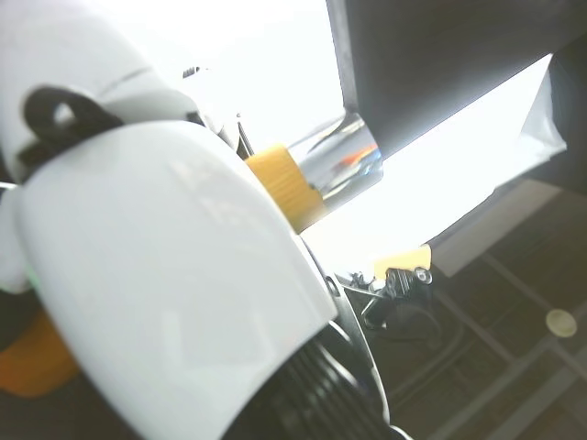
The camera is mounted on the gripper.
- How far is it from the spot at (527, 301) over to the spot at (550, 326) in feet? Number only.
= 0.6
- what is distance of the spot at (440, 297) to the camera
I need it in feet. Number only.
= 6.5
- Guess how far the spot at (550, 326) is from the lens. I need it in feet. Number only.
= 5.8
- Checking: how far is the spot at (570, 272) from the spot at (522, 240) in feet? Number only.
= 1.1
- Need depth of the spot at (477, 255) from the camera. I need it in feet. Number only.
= 6.4
